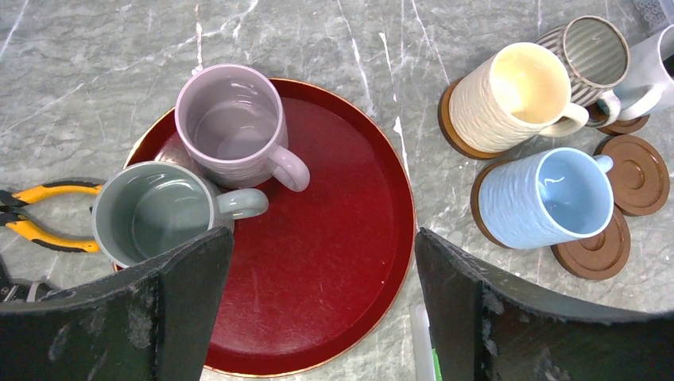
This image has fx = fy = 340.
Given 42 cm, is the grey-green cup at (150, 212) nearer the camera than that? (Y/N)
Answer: Y
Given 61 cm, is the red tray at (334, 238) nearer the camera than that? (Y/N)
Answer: Y
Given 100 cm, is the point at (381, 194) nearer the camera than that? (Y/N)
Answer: Y
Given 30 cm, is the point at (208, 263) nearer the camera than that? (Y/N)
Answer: Y
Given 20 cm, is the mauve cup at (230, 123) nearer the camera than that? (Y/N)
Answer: N
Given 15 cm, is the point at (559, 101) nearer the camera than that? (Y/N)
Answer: N
